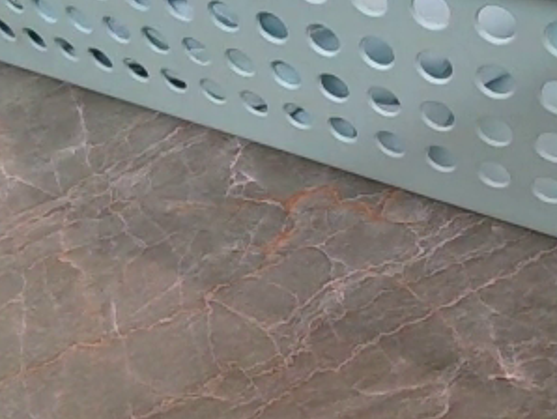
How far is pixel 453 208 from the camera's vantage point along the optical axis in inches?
8.14

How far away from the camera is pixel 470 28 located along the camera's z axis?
148mm

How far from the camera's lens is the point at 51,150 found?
25.8cm

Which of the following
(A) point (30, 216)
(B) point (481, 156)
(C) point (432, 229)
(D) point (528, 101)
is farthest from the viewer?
(A) point (30, 216)

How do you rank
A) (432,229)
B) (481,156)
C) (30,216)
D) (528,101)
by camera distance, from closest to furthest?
(528,101) < (481,156) < (432,229) < (30,216)

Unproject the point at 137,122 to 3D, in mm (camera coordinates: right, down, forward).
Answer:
(-47, -29, 259)

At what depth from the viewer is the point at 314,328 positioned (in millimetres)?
191

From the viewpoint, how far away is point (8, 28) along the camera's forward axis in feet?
0.887

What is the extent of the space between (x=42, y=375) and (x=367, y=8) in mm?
124

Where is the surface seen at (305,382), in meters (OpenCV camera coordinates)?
(0.007, 0.043, 0.181)

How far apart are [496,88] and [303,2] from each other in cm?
4.9

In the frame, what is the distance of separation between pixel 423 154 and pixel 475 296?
0.131ft

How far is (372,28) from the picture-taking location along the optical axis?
16.4cm

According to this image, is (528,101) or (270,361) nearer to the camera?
(528,101)

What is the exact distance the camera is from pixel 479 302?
0.608ft

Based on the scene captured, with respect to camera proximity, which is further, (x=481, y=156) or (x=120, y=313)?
(x=120, y=313)

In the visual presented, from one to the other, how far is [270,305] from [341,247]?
2.6cm

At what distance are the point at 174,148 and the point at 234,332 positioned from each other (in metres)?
0.076

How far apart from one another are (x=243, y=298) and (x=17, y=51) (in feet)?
0.442

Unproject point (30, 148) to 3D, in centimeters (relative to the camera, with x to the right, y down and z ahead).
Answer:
(-8.2, -2.0, 26.1)

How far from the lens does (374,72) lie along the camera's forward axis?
0.577ft

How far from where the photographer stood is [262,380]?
0.184 metres

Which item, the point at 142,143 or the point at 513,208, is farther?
the point at 142,143
